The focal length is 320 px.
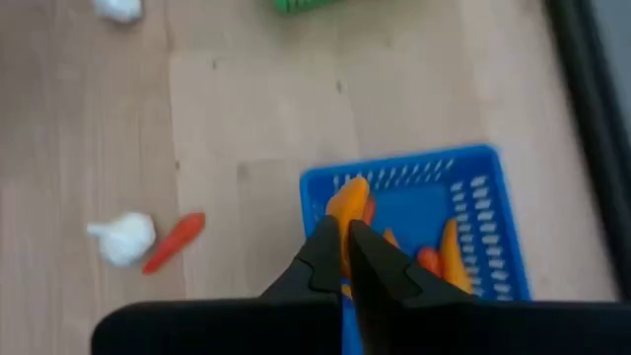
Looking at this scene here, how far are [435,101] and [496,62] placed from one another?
0.186 ft

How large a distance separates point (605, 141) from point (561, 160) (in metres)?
0.027

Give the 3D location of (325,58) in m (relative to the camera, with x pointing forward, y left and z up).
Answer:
(0.252, -0.007, 0.094)

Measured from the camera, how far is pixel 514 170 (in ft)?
0.761

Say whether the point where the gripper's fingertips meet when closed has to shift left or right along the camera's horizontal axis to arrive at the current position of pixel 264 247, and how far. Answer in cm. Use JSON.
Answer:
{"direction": "left", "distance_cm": 4.8}

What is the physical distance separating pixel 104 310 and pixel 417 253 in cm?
22.9

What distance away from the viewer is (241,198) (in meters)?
0.239

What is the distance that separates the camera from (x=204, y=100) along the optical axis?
252 millimetres

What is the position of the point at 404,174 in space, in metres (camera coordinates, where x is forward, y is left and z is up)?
(0.197, -0.054, 0.003)

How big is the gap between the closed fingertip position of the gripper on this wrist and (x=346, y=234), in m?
0.012

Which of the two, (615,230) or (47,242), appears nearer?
(615,230)

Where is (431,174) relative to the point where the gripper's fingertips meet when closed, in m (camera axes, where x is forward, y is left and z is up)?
(0.096, -0.062, 0.022)

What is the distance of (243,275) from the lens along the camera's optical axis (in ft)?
0.758

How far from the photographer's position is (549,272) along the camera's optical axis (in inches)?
8.67

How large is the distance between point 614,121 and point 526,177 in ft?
0.213

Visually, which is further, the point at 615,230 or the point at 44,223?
the point at 44,223

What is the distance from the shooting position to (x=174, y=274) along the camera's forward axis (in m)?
0.234

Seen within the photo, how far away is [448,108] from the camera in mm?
241

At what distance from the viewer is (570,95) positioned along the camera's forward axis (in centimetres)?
23.7

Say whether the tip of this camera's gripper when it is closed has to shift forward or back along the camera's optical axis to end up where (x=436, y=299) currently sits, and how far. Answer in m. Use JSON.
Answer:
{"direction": "back", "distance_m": 0.049}

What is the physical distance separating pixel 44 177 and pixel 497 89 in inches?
14.01

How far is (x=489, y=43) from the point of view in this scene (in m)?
0.247

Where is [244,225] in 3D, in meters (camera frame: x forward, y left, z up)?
(0.236, 0.053, -0.034)

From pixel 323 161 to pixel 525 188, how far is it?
0.480ft
